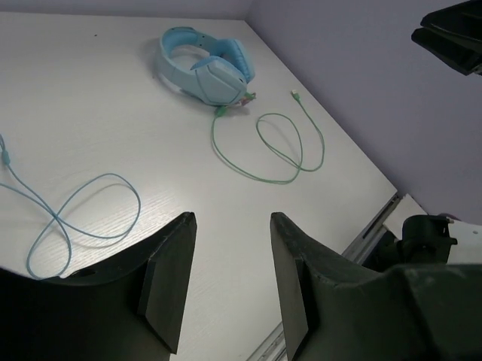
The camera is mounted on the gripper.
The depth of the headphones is 56.3cm.
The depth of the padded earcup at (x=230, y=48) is 62.5cm.
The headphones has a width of 19.5cm.
